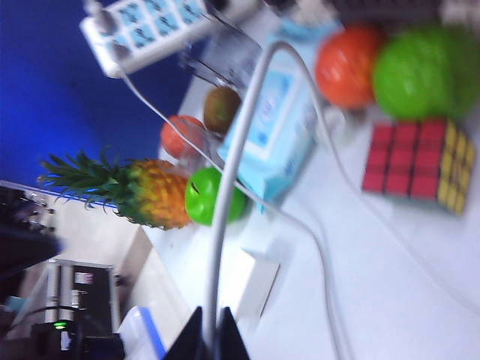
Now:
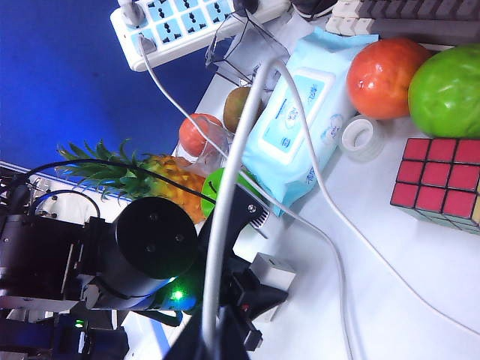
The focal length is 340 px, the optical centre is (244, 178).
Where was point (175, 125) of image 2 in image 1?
[158, 129]
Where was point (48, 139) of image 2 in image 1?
[30, 152]
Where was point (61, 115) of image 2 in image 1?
[41, 127]
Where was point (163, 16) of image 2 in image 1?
[135, 22]
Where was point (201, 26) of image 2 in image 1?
[174, 29]
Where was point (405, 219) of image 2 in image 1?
[378, 203]
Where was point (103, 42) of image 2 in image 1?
[78, 51]
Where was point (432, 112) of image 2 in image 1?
[394, 96]
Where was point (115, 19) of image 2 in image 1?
[85, 26]
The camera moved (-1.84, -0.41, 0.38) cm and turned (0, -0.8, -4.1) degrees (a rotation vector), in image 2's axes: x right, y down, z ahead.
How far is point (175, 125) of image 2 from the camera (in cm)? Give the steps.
Same point in image 1: (158, 129)
Lens distortion: small
Without the rotation = (158, 129) rotated by (0, 0.8, 4.1) degrees = (167, 123)
Parallax in x = 167 - 175 = -8 px, too small to triangulate
Depth: about 68.5 cm
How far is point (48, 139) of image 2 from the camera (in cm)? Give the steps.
Same point in image 1: (30, 152)
Lens distortion: small
Without the rotation = (30, 152) rotated by (0, 0.8, 4.1) degrees = (39, 137)
Parallax in x = 39 - 48 = -9 px, too small to triangulate
Depth: about 58.5 cm
